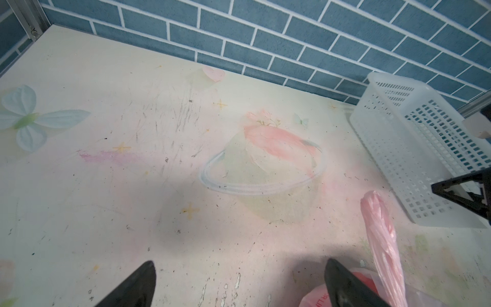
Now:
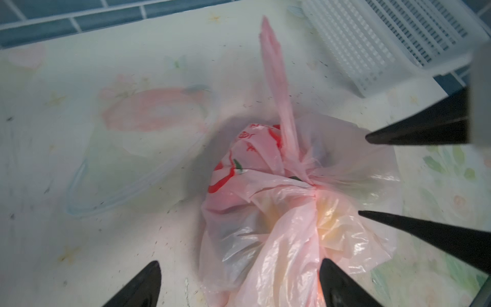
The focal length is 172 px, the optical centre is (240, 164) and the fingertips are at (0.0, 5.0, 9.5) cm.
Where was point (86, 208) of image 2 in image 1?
[213, 183]
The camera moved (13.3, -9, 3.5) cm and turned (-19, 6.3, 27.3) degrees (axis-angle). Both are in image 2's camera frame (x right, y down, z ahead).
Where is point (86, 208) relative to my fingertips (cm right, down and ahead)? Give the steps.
In image 1: (213, 183)
Lens distortion: small
Without the rotation = (213, 183) rotated by (19, -6.3, -27.3) degrees = (192, 143)
Disparity in x = 192 − 86 = 106 px
Pixels from centre = 192 − 240 = -48 px
Depth = (focal length × move right − pixels from centre × move ahead) / disparity = (172 × 13.3 − (-48) × 3.5) / 106 = (2287.6 − (-168)) / 106 = 2455.6 / 106 = 23.2 cm
Right of the camera ≈ -20.8 cm
Down from the camera ≈ 5.5 cm
Offset = (right, down, depth) − fingertips = (-20.8, 5.5, 23.2) − (0.0, 5.0, 9.5) = (-20.8, 0.5, 13.7) cm
Between the fingers? no
